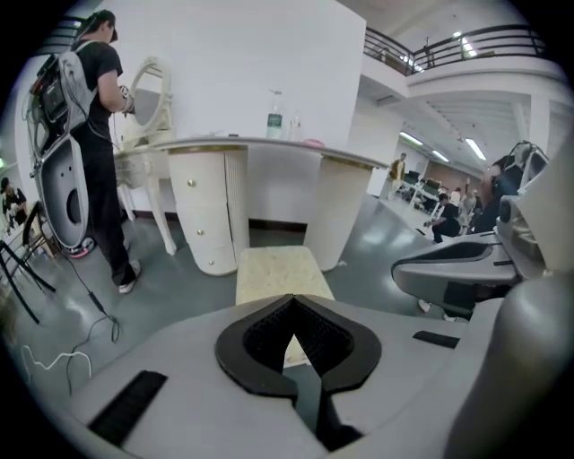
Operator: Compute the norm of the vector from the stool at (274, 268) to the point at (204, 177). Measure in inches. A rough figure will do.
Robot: around 17 in
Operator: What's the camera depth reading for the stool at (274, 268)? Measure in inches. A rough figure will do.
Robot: around 15 in
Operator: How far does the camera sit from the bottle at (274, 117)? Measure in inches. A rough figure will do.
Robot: around 25 in
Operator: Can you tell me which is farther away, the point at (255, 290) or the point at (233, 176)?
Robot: the point at (233, 176)
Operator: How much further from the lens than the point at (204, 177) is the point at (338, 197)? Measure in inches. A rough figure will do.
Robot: around 6 in
